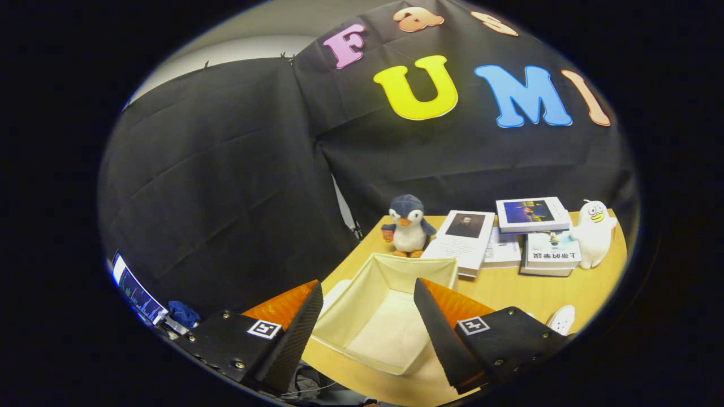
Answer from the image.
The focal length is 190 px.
The distance from the camera to the counter at pixel (509, 288) is 31.8 cm.
In this image, the depth of the point at (415, 144) is roughly 74.1 cm.
The distance separating the counter at pixel (509, 288) and the point at (250, 202) is roughly 97.5 cm.
By my estimate, the point at (283, 252) is 81.6 cm from the camera.
For the point at (507, 198) versus the point at (378, 161), closer to the camera is the point at (507, 198).
Checking the point at (515, 202) against the point at (272, 177), the farther from the camera turns out to be the point at (272, 177).
In camera coordinates, the point at (250, 202) has a depth of 69.4 cm.
